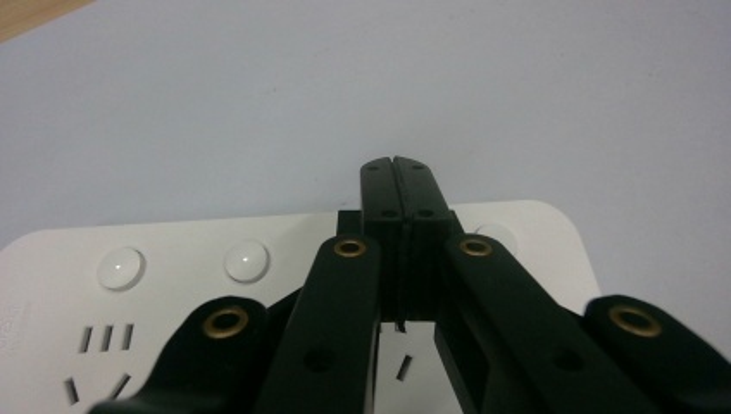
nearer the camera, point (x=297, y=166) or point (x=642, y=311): point (x=642, y=311)
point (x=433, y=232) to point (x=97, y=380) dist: 11 cm
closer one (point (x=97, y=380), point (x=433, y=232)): point (x=433, y=232)
